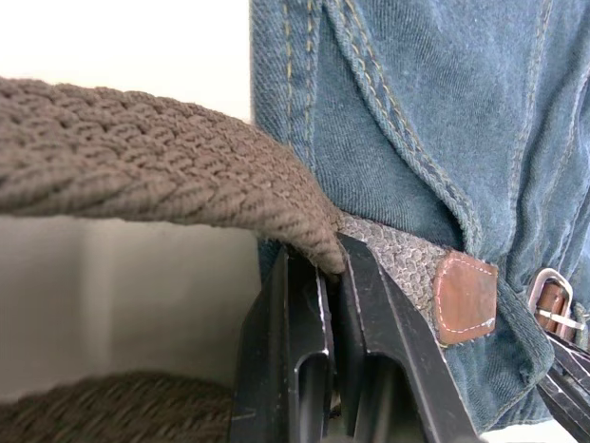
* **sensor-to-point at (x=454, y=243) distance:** 13.3 cm
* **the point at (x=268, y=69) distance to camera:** 8.9 cm
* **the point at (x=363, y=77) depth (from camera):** 10.3 cm
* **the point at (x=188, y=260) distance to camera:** 8.7 cm
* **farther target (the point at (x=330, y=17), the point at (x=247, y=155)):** The point at (x=330, y=17)
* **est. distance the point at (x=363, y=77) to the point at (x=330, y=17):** 1.8 cm
